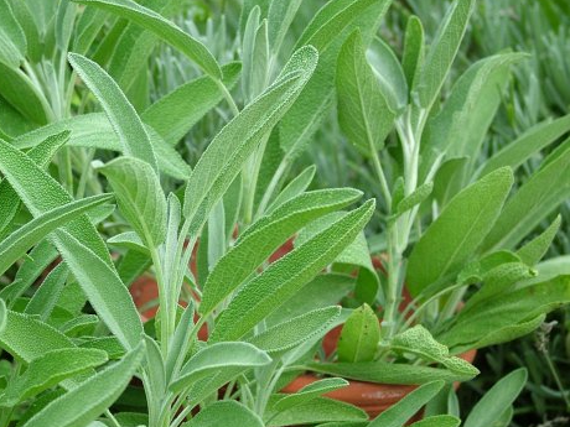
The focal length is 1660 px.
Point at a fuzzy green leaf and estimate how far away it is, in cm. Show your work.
Location: (457, 230)
Edge pixels: (409, 291), (509, 170)
Size in pixels = √((509 − 409)² + (291 − 170)²) = 157 px
Physical size ≈ 7.7 cm
Depth = focal length × physical size / size in pixels = 1660 × 7.7 / 157 = 81.4 cm
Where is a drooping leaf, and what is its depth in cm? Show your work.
Location: (241, 141)
Edge pixels: (184, 213), (312, 50)
Size in pixels = √((312 − 184)² + (213 − 50)²) = 207 px
Physical size ≈ 8.2 cm
Depth = focal length × physical size / size in pixels = 1660 × 8.2 / 207 = 65.8 cm
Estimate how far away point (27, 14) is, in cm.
82.9
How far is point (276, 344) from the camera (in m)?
0.68
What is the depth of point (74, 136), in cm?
75.5
